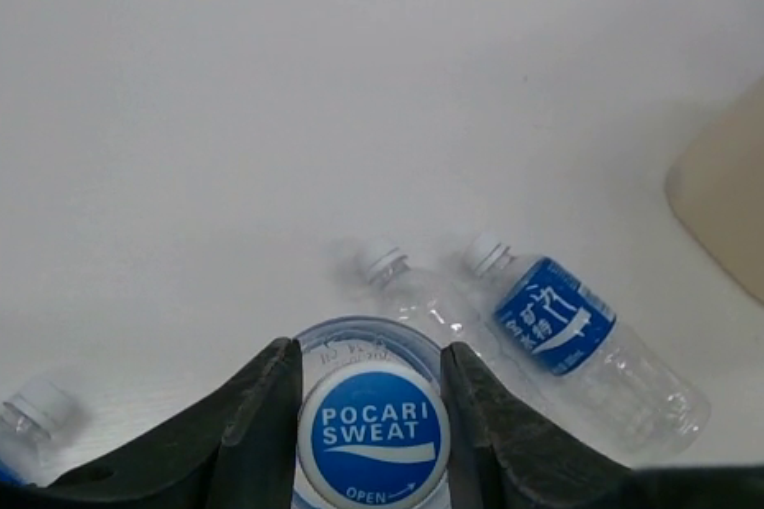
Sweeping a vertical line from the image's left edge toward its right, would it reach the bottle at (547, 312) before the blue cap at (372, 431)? no
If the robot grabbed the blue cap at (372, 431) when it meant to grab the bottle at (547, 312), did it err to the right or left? left
